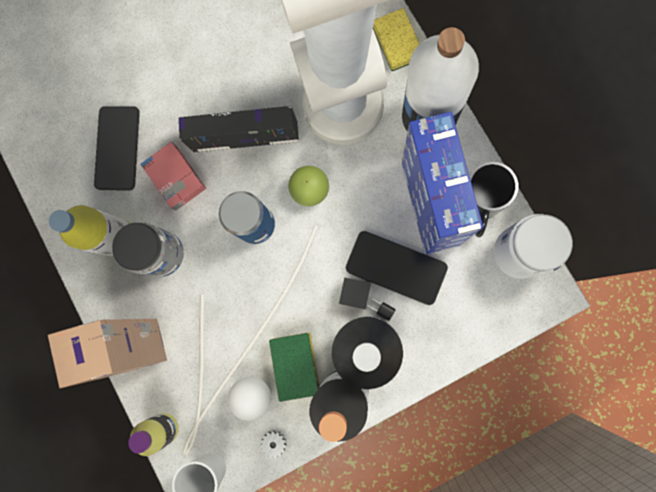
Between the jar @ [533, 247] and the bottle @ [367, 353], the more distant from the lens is the jar.
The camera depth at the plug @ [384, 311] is 97 cm.
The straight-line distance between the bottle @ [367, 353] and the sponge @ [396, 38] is 57 cm.
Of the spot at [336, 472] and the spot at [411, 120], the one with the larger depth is the spot at [336, 472].
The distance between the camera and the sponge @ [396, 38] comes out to 101 cm.
